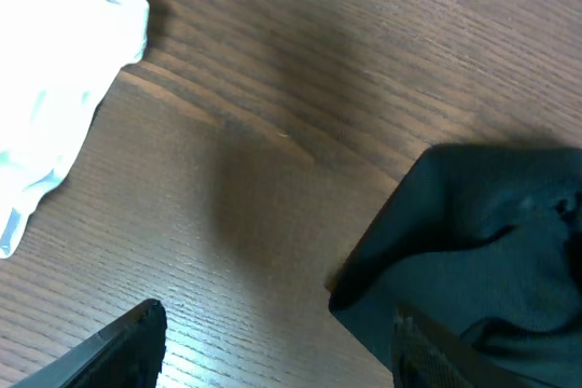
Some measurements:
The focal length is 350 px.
Which vertical direction, in this photo, should the gripper move to close the distance between itself and the cloth at pixel x=29, y=57?
A) down B) up
B) up
To reach the dark fabric at pixel x=484, y=248, which way would the cloth at pixel x=29, y=57 need to slide across the image, right or left?
A) right B) left
A) right
To reach the cloth at pixel x=29, y=57 in this image, which way should the dark fabric at pixel x=484, y=248 go vertically?
A) down B) up
B) up
